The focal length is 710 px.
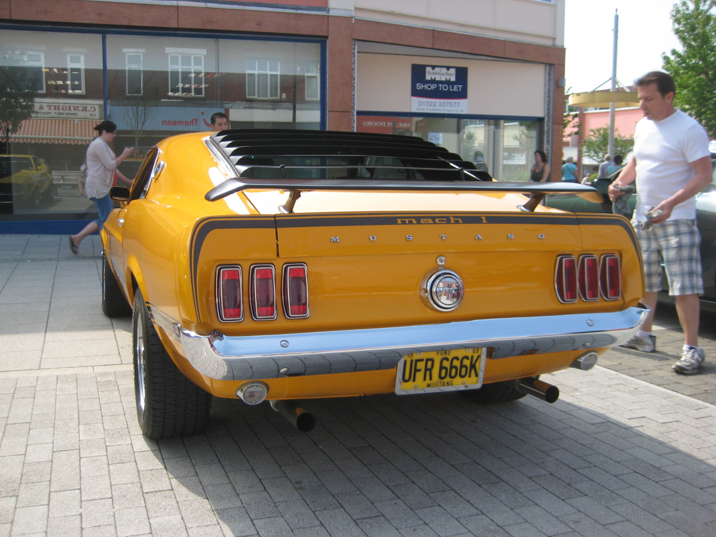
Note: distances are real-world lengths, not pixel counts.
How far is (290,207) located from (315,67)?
10787 millimetres

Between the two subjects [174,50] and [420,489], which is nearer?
[420,489]

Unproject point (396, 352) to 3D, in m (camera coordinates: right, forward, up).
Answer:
(0.16, 2.86, -0.34)

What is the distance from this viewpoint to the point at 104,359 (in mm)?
5035

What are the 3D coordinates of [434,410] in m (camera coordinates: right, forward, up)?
(0.45, 4.21, -0.85)

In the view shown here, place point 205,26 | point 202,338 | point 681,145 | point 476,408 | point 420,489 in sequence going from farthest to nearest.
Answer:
1. point 205,26
2. point 681,145
3. point 476,408
4. point 420,489
5. point 202,338

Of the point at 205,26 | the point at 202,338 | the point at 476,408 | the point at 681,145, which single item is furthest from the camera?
the point at 205,26

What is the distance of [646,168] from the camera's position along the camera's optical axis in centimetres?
524

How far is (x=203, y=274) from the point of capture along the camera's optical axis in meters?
2.69

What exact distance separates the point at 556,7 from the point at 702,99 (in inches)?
427

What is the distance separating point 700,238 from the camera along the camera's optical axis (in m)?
5.41

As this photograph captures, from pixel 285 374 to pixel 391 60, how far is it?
12.4 meters

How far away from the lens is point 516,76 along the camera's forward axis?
1573 cm

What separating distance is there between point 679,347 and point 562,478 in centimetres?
299

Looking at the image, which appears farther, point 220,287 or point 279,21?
point 279,21

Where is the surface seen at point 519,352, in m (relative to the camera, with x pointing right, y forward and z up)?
(0.71, 3.10, -0.37)

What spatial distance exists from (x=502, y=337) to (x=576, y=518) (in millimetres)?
803

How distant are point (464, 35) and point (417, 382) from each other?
12.7 m

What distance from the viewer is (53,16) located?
11.2 m

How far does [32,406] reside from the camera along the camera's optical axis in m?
4.09

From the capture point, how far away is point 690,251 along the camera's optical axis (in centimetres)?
509

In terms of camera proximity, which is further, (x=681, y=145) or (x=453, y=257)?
(x=681, y=145)

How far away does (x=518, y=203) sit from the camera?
3.66 m
